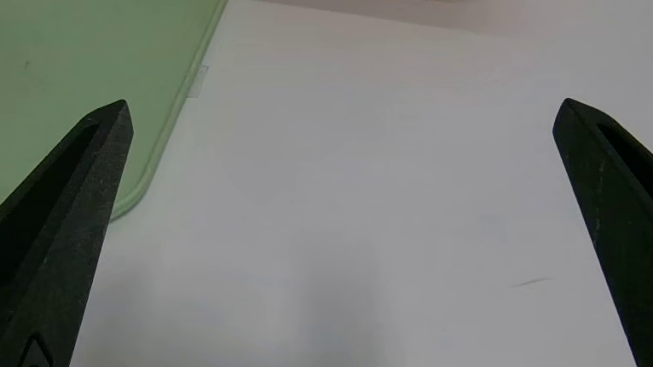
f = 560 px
Of point (x=358, y=196) and point (x=113, y=11), is the latter farther from the camera?
A) Yes
B) No
A)
Say the depth of point (x=260, y=58).
A) 364 mm
B) 2402 mm
C) 1281 mm
D) 683 mm
A)
What depth would a depth sensor at the camera report for point (x=146, y=71)?
A) 588 mm
B) 1022 mm
C) 338 mm
D) 194 mm
C)
am i right that point (x=564, y=259) is further from camera than point (x=17, y=25)
A) No
B) Yes
A)
Where along the depth axis is point (x=163, y=233), counting from the camera?
A) 140 mm
B) 269 mm
B)
Using depth, how far is point (x=260, y=58) from point (x=17, y=25)?
A) 163 mm
B) 45 mm
C) 310 mm
D) 86 mm
A)
